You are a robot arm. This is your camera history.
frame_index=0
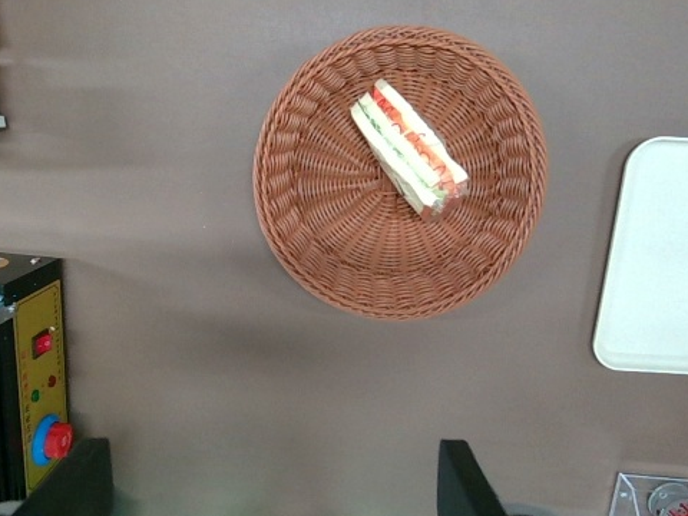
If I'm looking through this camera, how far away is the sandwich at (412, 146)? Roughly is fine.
0.51 m

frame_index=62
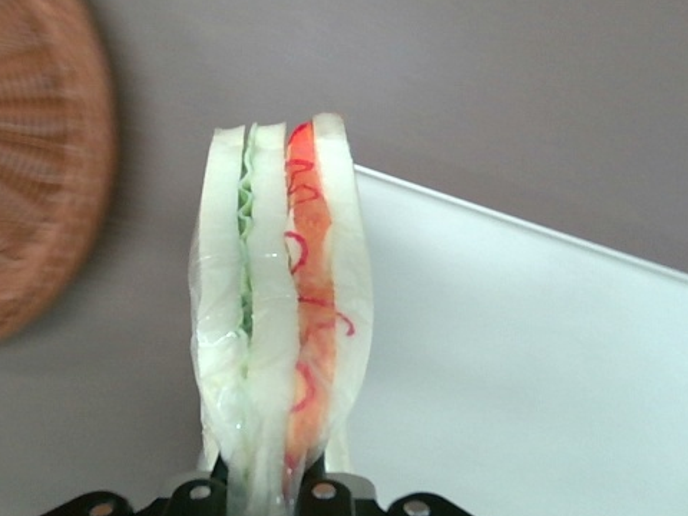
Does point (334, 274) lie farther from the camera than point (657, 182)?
No

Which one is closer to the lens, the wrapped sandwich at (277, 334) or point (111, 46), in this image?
The wrapped sandwich at (277, 334)

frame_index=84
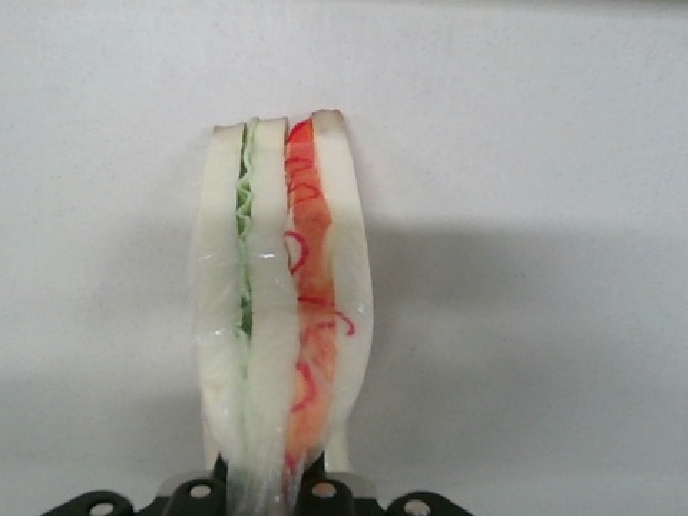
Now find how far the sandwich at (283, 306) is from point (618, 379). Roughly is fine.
0.16 m

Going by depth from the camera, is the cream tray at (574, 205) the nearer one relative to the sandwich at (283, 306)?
No

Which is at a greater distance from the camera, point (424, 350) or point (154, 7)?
Point (424, 350)

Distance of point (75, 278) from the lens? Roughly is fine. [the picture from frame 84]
0.21 m

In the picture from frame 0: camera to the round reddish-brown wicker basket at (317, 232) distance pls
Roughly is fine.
0.62 m

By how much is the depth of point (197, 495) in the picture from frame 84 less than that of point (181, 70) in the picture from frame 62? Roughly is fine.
0.23 m

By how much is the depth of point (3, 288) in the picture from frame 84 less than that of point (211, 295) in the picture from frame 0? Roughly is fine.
0.44 m

